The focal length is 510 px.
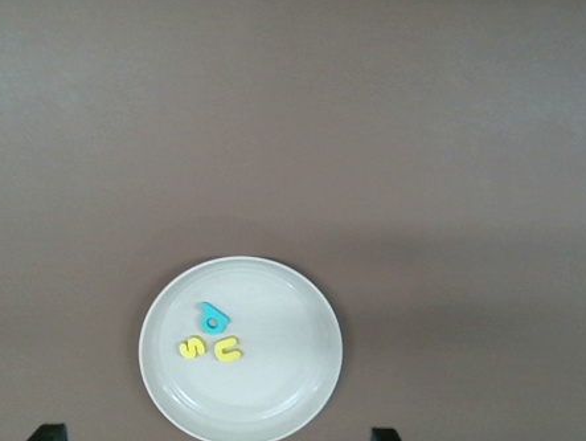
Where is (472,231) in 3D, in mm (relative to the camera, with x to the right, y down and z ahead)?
(178, 11, 524)

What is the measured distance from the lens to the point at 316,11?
481mm

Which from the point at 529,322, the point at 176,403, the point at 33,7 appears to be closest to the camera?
the point at 33,7

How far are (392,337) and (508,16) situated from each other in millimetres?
325

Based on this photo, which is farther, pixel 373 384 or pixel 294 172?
pixel 373 384

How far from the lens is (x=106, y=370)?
19.87 inches

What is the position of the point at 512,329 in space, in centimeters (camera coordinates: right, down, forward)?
(22.8, 11.4, 54.2)

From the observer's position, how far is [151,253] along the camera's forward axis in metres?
0.494

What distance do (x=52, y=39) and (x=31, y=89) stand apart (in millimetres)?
50

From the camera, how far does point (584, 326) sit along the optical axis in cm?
54.9

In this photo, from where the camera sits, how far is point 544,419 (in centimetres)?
55.9

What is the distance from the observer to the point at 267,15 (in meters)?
0.477

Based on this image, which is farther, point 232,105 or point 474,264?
point 474,264

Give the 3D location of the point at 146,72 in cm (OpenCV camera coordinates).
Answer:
(-13.6, -13.6, 47.1)

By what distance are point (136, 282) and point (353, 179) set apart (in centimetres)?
23.6

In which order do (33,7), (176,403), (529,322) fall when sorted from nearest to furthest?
(33,7)
(176,403)
(529,322)

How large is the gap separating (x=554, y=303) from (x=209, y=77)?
416 mm

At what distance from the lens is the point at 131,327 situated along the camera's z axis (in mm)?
502

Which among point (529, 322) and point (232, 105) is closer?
point (232, 105)

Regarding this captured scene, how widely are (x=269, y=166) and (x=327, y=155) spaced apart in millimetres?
57

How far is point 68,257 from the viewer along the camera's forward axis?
48.6 centimetres

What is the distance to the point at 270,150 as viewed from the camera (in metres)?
0.492

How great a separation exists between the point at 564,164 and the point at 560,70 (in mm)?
89
